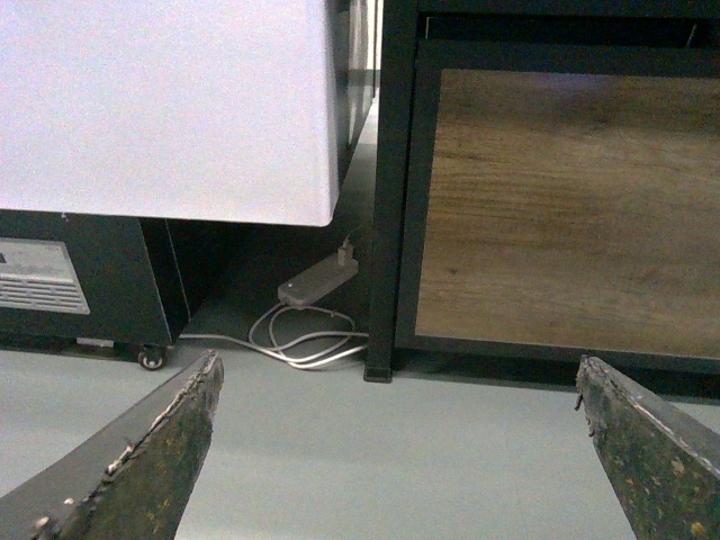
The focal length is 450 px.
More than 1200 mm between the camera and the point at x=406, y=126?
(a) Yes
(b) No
b

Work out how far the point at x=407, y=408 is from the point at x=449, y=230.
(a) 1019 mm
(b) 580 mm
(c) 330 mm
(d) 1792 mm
c

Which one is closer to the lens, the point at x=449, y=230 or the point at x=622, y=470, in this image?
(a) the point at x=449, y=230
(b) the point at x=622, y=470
b

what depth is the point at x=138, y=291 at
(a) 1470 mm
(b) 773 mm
b

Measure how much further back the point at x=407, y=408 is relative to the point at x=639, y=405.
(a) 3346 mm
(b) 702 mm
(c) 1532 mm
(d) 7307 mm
b

